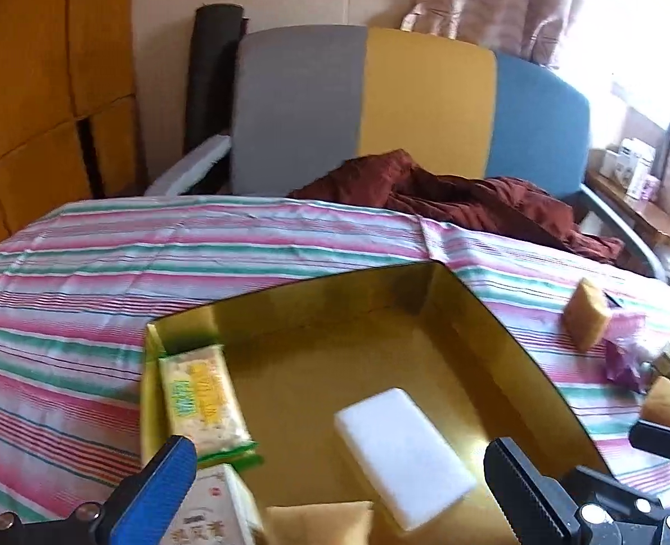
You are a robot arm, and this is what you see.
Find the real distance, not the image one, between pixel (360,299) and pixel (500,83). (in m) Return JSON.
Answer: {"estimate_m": 0.919}
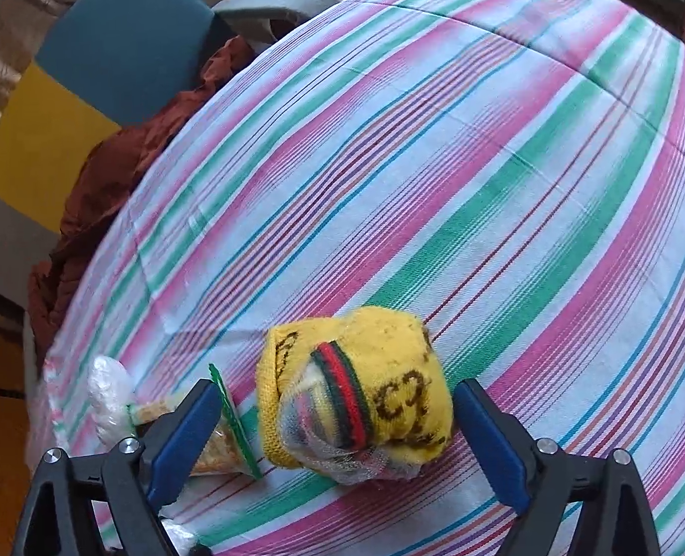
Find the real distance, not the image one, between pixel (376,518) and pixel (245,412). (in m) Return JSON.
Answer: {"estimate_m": 0.087}
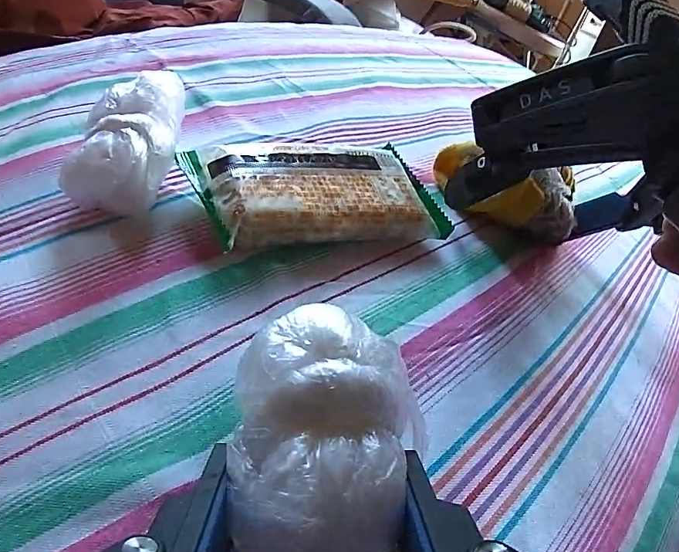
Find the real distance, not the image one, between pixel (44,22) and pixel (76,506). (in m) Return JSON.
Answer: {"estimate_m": 0.456}
